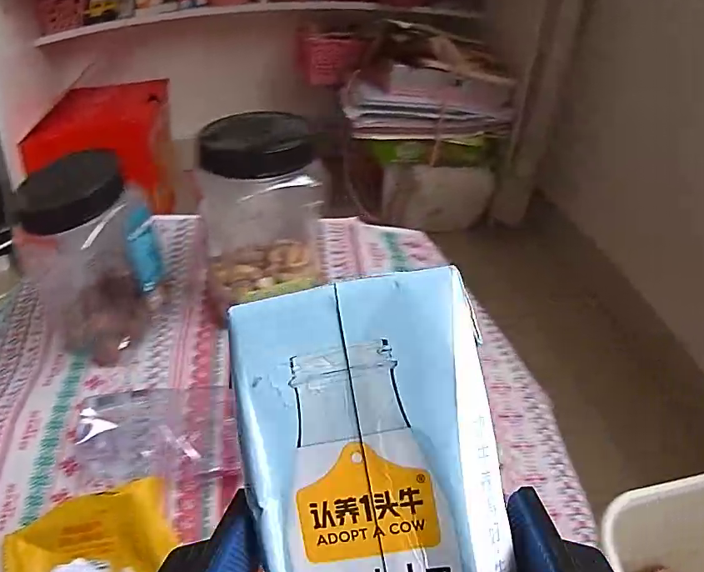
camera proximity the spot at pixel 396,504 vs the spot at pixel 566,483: the spot at pixel 396,504
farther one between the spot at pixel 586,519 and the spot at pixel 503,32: the spot at pixel 503,32
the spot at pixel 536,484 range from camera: 13 inches
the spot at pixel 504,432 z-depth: 15 inches
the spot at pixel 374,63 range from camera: 37 inches
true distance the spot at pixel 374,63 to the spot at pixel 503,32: 11 inches
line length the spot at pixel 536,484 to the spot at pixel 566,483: 1 inch
